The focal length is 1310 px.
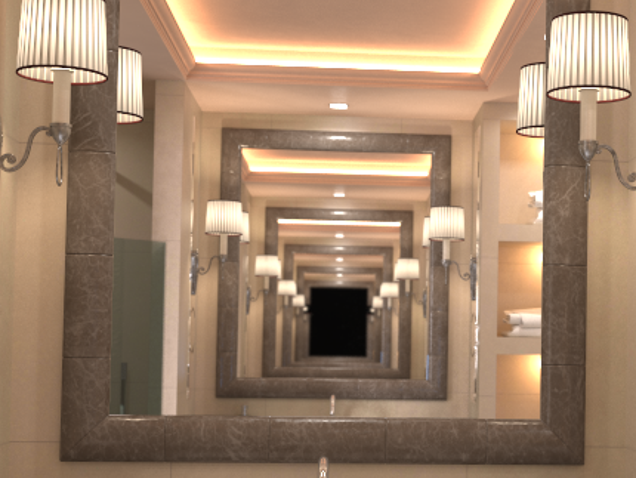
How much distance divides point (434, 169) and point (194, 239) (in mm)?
541

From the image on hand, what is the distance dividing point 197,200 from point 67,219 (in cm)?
28

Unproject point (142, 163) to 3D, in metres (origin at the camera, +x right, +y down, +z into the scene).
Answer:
(-0.37, -0.16, 2.90)

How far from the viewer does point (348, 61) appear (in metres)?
2.91

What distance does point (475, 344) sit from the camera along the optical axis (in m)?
2.86

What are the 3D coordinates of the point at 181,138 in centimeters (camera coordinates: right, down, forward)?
(-29, -22, 290)

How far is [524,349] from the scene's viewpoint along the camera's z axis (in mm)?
2852

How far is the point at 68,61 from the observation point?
102 inches

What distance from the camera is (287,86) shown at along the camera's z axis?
115 inches

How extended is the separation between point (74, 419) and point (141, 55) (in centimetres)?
79

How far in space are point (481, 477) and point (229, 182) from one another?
0.85 meters

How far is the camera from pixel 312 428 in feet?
9.28

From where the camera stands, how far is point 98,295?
113 inches

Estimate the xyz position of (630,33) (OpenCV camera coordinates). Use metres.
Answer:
(0.70, -0.46, 2.92)

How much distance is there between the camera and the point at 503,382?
285 centimetres

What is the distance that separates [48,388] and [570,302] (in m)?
1.14

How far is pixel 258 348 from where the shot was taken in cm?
286

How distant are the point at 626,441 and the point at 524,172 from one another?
64cm
